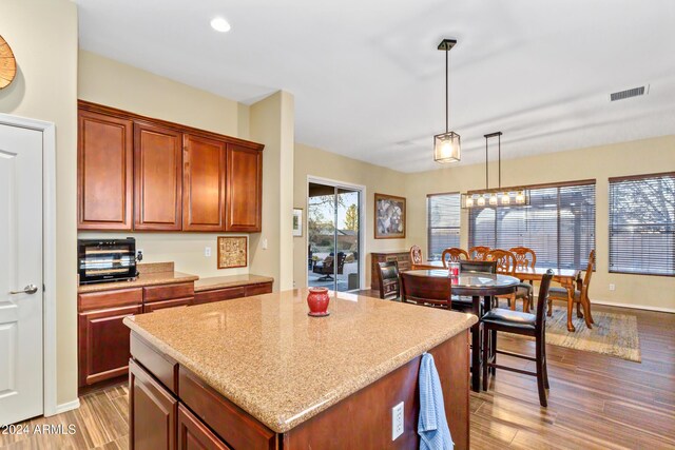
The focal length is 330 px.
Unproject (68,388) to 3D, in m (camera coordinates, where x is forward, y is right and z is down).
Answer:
(2.45, -2.01, 1.22)

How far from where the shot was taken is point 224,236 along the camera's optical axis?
13.0 ft

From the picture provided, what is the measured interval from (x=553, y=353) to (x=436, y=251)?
4459mm

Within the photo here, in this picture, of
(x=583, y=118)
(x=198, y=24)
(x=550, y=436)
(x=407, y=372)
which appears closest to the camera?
(x=407, y=372)

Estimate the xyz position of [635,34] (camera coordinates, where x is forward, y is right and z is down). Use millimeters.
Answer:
(2635, 2391, -1532)

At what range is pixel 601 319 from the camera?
482 cm

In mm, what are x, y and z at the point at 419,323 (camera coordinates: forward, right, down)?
(1531, 381, 458)

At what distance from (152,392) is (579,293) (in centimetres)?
511

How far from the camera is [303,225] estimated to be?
5770 mm

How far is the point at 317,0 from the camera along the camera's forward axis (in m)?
2.30

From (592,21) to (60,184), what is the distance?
4.14 m

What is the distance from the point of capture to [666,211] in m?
5.29

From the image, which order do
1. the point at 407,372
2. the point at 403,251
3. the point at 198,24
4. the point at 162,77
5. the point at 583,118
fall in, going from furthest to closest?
the point at 403,251 > the point at 583,118 > the point at 162,77 > the point at 198,24 > the point at 407,372

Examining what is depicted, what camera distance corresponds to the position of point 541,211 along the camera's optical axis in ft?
21.2

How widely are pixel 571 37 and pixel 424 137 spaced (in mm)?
2818

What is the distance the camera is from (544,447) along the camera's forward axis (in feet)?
6.75

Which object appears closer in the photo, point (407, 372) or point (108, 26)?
point (407, 372)

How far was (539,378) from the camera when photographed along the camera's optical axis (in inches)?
99.0

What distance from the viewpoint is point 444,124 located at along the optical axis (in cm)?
477

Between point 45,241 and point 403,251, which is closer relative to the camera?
point 45,241

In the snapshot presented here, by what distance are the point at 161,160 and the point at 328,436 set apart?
3106 mm

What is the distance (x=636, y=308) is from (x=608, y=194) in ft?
6.43

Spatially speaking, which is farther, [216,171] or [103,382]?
[216,171]
